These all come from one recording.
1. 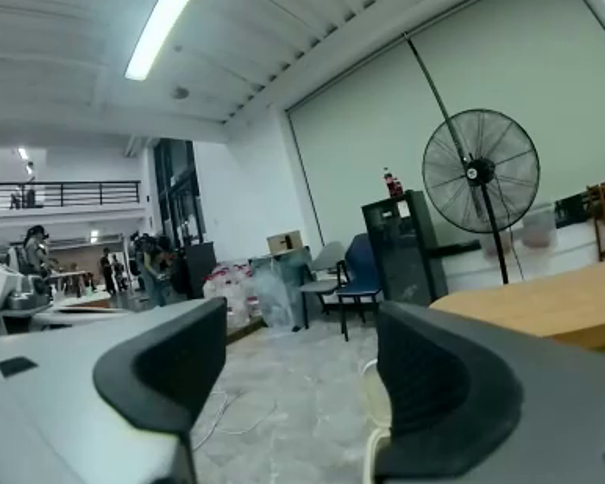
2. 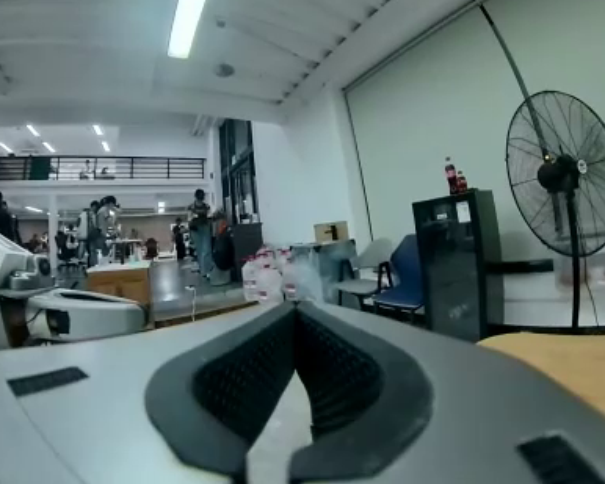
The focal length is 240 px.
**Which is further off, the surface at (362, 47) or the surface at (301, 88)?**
surface at (301, 88)

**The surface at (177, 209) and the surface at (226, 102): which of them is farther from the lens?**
surface at (177, 209)

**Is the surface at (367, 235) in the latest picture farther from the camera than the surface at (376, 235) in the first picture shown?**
yes

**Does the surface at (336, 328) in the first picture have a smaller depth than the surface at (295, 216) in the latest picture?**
yes

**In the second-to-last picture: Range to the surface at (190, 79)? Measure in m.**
2.09

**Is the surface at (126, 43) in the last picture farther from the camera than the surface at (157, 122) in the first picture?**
no

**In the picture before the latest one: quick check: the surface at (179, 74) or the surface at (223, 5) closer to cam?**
surface at (223, 5)

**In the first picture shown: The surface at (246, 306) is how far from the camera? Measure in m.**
2.79

